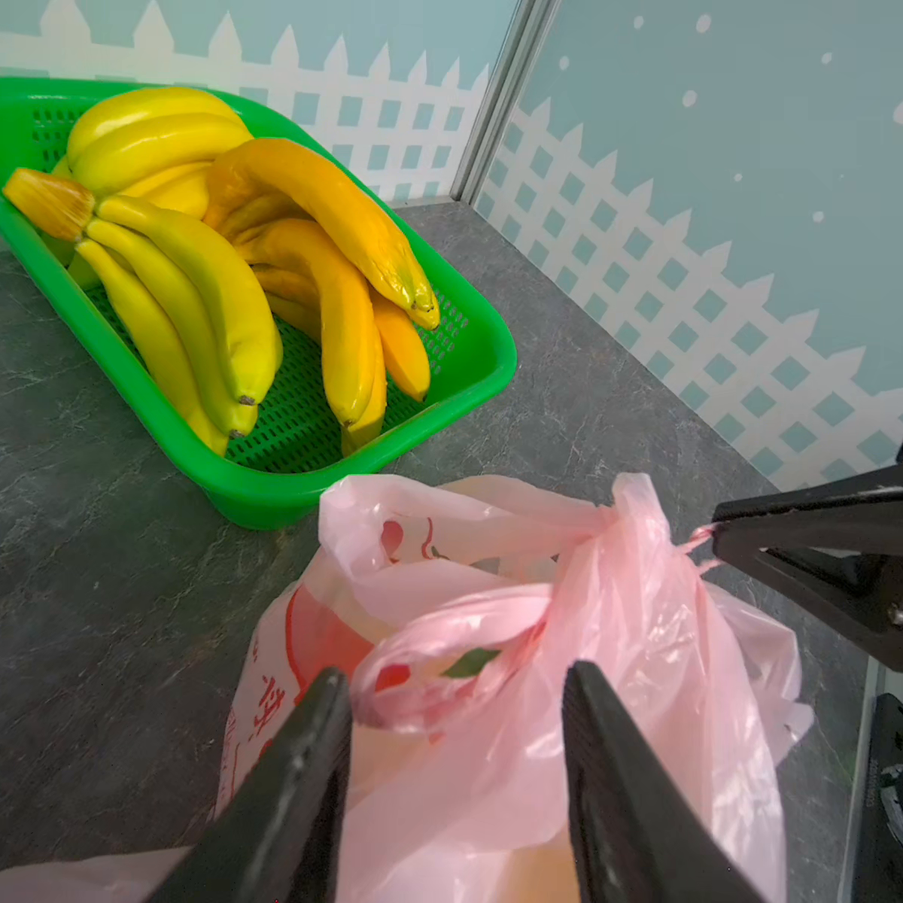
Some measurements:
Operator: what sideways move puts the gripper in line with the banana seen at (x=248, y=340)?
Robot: Best guess: 12.0 cm left.
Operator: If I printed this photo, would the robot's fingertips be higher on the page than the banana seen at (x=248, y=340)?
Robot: No.
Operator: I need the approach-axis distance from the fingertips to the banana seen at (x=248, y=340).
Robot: Still 22.5 cm.
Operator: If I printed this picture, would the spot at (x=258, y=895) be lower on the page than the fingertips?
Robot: Yes.
